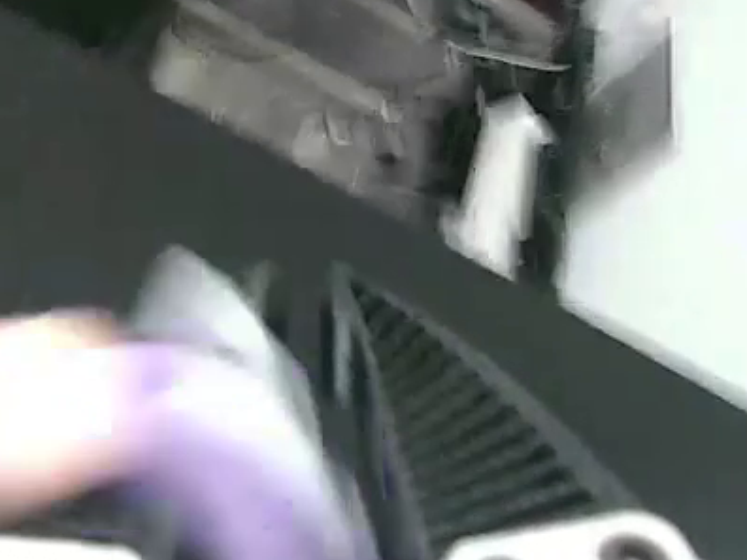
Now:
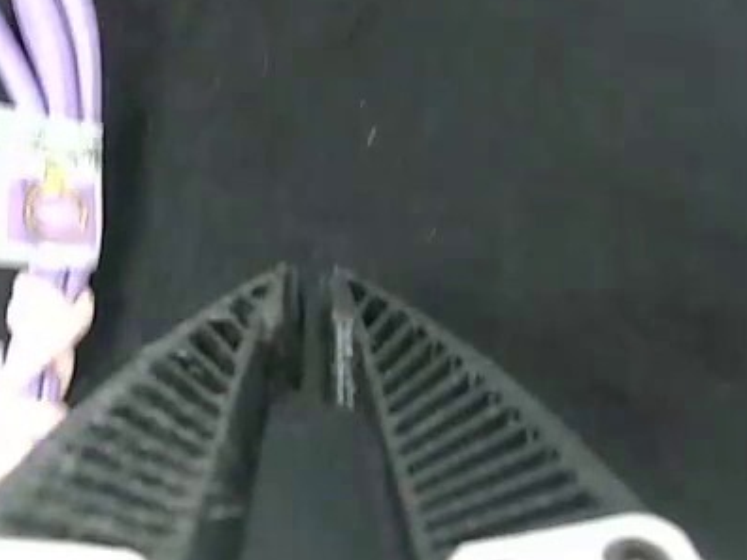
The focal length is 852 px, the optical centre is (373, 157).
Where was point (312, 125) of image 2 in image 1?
out of view
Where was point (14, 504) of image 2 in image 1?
on the gripper
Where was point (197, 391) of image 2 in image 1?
on the gripper
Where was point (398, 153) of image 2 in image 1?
out of view
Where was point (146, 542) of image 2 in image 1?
on the gripper
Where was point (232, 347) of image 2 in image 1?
on the gripper
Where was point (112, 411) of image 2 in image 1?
on the gripper
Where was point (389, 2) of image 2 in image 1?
out of view
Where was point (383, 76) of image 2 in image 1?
out of view
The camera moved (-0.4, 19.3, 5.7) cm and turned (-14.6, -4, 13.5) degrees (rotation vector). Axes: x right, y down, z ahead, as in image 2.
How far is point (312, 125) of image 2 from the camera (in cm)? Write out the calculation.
In image 1: out of view, so can't triangulate
Depth ≈ 21.2 cm
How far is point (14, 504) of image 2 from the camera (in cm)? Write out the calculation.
In image 1: it moves with the camera, so can't triangulate
Depth ≈ 8.3 cm
